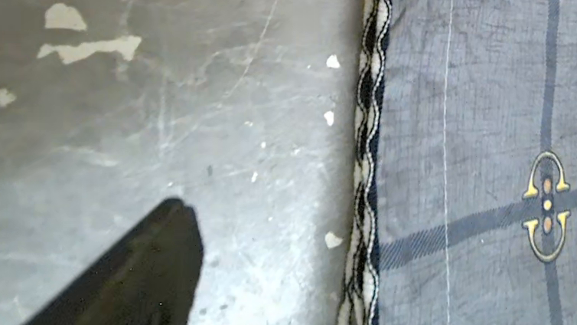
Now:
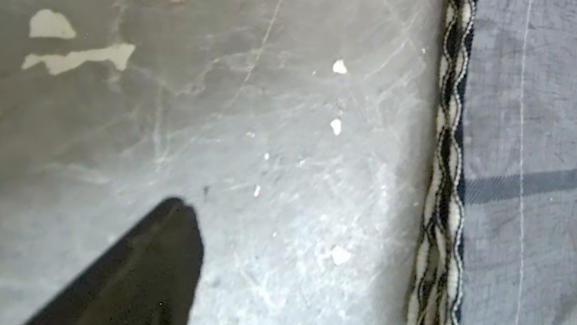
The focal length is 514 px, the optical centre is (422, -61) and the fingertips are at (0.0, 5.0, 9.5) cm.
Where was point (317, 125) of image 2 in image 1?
[312, 116]
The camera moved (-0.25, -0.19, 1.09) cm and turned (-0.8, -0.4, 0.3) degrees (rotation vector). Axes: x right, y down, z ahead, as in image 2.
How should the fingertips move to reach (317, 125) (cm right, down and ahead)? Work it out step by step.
Match in image 1: (312, 116)
Lens distortion: small
Without the rotation = (312, 116) rotated by (0.8, 0.4, -0.3) degrees = (317, 108)
Disparity in y = 108 - 125 = -17 px
Pixels from centre = 108 - (-61) = 169 px
Depth = (focal length · move down - pixels from centre · move ahead) / disparity = (514 · (-0.19) - 169 · 1.09) / (-17) = (-97.66 - 184.21) / (-17) = -281.87 / (-17) = 16.6 cm
Right of the camera ≈ -3.4 cm
Down from the camera ≈ 5.6 cm
Offset = (right, down, depth) - fingertips = (-3.4, 5.6, 16.6) - (0.0, 5.0, 9.5) = (-3.4, 0.6, 7.1) cm
Would closing now pinch that exact spot? no
